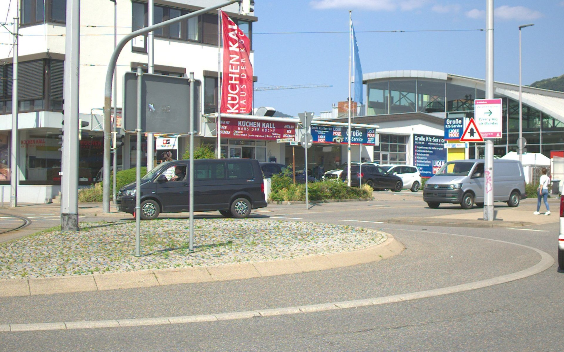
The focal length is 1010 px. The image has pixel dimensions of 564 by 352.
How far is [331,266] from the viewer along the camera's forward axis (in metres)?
14.1

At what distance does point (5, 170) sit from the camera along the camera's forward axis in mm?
51875

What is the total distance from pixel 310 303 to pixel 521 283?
3.59 metres

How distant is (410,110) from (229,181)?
3714 centimetres

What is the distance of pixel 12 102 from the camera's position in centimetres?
5449

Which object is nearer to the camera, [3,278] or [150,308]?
[150,308]

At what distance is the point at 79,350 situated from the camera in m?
8.27

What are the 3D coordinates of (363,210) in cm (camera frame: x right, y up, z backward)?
(305, -138, -3667)

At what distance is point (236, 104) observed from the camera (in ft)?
141

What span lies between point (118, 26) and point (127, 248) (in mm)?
35949

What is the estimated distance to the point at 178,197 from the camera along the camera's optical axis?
106 feet

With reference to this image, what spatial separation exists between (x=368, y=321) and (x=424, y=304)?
1.50m

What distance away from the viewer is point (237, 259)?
1405 centimetres

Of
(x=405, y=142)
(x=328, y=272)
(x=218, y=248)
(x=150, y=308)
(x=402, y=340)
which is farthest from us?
(x=405, y=142)

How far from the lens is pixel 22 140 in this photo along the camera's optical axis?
44640mm

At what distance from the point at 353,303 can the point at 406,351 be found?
272 cm

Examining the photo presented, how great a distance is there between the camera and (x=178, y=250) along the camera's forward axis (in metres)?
15.9

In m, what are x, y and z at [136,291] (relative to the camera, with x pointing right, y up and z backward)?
(-1.69, -1.38, -11.78)

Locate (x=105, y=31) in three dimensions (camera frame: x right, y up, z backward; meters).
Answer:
(-8.78, 7.02, -50.42)

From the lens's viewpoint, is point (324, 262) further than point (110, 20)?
No

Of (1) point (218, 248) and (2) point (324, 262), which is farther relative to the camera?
(1) point (218, 248)

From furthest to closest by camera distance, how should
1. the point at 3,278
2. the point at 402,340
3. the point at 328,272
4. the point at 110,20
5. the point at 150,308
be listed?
the point at 110,20 > the point at 328,272 > the point at 3,278 > the point at 150,308 > the point at 402,340

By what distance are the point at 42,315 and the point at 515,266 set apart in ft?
25.4
